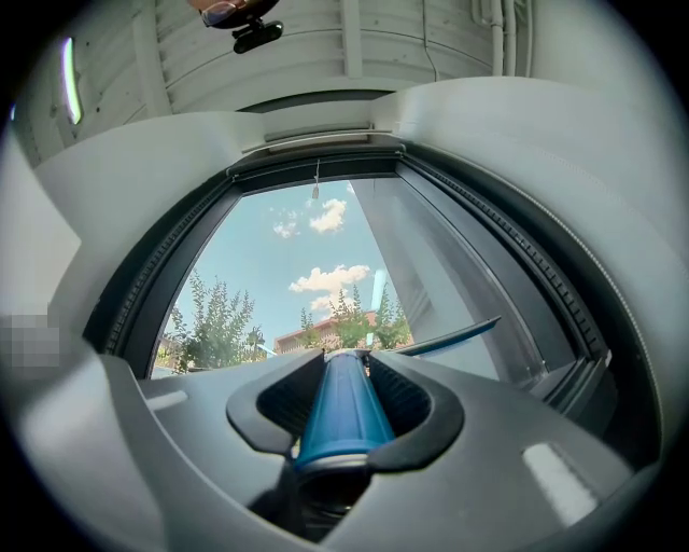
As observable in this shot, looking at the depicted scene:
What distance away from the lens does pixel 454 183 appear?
12.18 inches

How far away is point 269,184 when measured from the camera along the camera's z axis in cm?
56.2

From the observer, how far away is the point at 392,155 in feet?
1.730

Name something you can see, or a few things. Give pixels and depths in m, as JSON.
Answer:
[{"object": "blue handle", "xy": [341, 414], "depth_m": 0.054}]

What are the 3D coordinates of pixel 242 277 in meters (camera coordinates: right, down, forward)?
(-0.286, 0.015, 0.401)

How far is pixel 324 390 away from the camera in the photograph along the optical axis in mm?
72

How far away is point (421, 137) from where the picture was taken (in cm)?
47.6

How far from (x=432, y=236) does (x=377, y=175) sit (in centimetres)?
36.4

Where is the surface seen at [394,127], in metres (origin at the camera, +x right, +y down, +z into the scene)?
(0.236, -0.721, 0.641)

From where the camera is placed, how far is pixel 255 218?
477 mm

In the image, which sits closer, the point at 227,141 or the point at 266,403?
the point at 266,403

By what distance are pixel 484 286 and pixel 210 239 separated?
70.1 centimetres

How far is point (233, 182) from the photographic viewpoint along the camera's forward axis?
497mm

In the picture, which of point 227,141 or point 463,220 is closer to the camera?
point 463,220

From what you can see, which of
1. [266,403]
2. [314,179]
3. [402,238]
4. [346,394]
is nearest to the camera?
[266,403]

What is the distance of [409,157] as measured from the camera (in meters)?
0.478

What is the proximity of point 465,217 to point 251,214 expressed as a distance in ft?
2.017

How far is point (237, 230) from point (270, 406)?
1.746 ft
